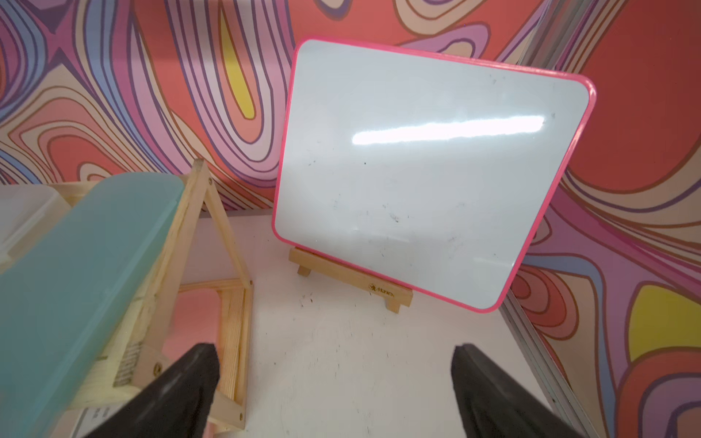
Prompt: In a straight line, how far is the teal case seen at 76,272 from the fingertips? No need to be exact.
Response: 17 centimetres

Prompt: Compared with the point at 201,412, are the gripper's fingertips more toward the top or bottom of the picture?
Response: top

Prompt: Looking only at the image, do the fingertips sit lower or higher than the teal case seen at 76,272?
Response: lower

